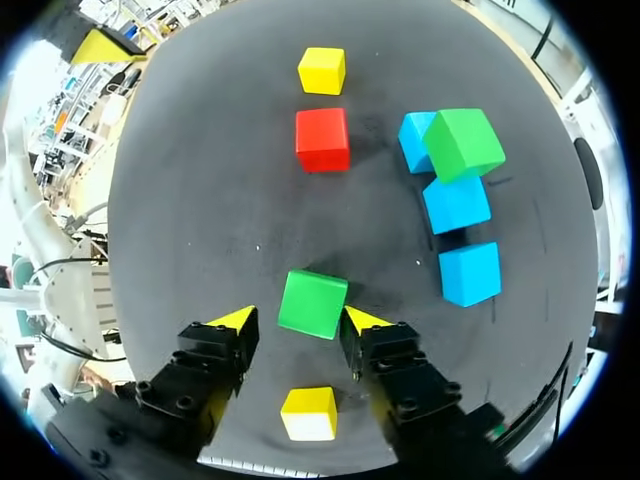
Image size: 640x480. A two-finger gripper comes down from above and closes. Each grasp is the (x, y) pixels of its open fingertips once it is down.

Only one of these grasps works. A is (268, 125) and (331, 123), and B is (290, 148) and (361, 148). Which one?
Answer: B

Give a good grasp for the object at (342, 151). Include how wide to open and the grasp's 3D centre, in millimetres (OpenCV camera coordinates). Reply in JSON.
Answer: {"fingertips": [[286, 150], [364, 144]], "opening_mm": 52, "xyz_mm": [12, -57, 131]}

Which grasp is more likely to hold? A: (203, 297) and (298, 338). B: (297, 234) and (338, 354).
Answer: B

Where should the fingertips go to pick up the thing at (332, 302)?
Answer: [[275, 286], [360, 307]]

